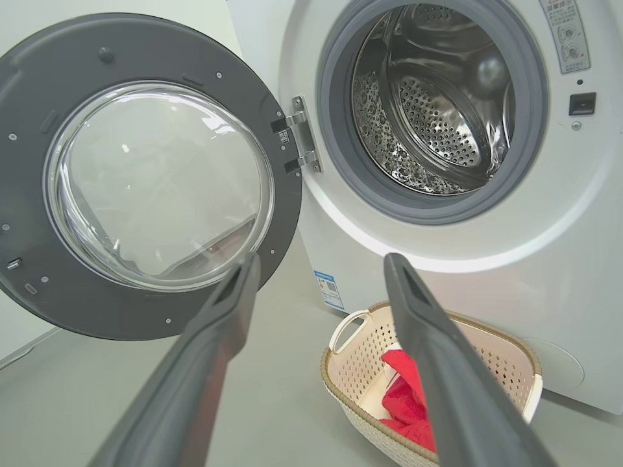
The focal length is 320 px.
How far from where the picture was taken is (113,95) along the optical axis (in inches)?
15.26

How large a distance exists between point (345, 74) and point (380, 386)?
56.1 centimetres

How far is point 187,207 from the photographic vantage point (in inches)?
18.02

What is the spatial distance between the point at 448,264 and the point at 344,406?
0.278 meters

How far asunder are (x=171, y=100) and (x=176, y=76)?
1.47 inches

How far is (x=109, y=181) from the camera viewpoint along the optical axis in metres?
0.397

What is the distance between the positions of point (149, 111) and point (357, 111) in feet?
1.123

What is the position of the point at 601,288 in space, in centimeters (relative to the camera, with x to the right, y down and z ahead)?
(34.9, 6.6, 37.1)

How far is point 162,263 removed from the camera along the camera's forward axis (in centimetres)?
44.8

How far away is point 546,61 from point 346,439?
610 mm

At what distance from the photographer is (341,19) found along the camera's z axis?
0.462 meters

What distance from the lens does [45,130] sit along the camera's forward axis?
1.177 feet

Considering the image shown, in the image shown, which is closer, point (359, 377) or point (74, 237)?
point (74, 237)

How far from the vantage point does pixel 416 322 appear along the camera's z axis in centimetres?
9.0

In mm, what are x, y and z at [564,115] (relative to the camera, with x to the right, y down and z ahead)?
(268, -125, 341)

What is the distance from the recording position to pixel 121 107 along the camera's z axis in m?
0.391

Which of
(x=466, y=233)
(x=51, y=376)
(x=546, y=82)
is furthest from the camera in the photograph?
(x=51, y=376)

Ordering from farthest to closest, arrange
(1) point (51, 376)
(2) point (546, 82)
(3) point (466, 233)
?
(1) point (51, 376) → (3) point (466, 233) → (2) point (546, 82)

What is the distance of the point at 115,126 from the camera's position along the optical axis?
39.1cm

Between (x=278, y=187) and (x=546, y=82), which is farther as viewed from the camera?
(x=278, y=187)

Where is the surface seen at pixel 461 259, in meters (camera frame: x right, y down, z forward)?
(0.234, 0.041, 0.499)

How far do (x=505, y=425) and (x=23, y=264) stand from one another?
1.607 feet
